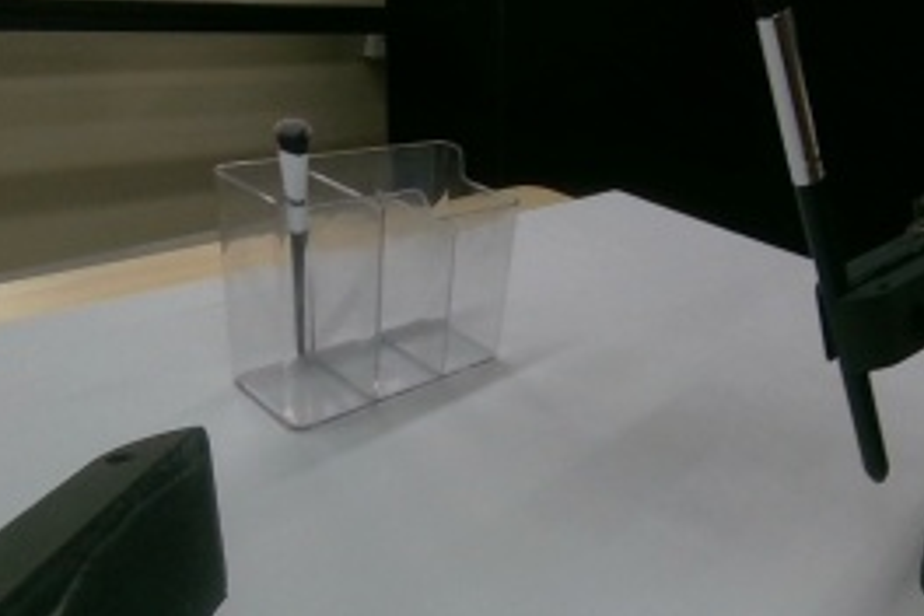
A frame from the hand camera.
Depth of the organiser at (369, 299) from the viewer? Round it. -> approx. 32 centimeters
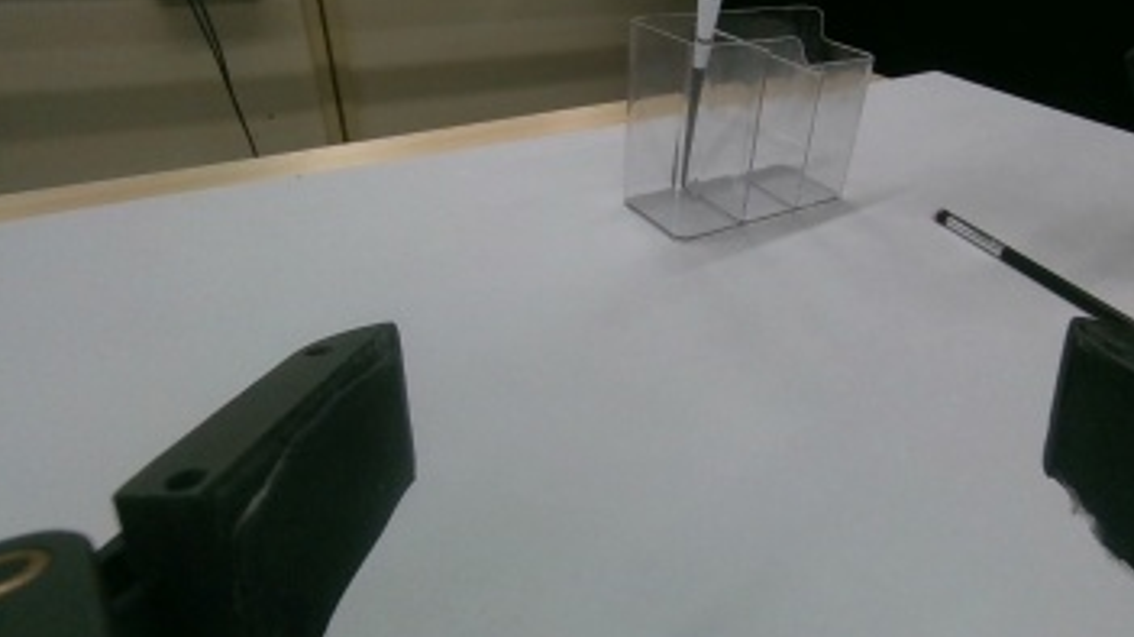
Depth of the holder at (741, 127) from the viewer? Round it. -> approx. 35 centimeters
